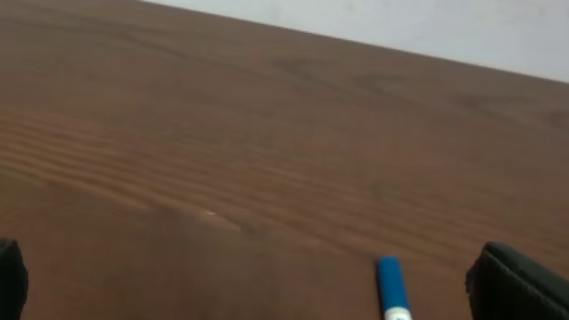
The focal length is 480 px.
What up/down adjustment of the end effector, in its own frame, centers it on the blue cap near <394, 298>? down by 15.4 centimetres
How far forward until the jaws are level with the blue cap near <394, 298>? 12.7 centimetres
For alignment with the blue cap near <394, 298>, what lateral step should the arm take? right by 8.7 centimetres
